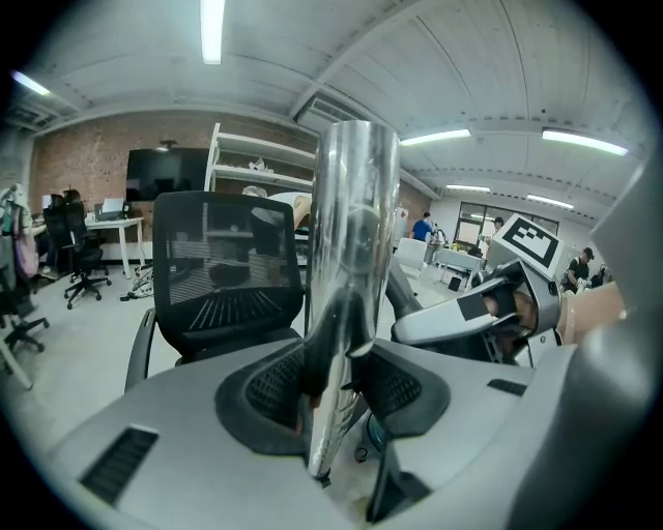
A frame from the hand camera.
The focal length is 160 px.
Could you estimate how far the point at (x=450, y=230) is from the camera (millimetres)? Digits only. 5297
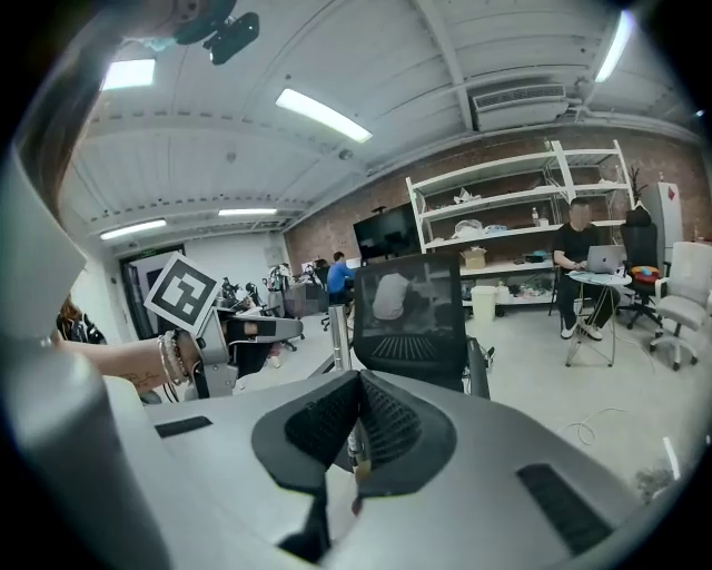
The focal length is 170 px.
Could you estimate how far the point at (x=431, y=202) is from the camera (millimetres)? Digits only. 2587
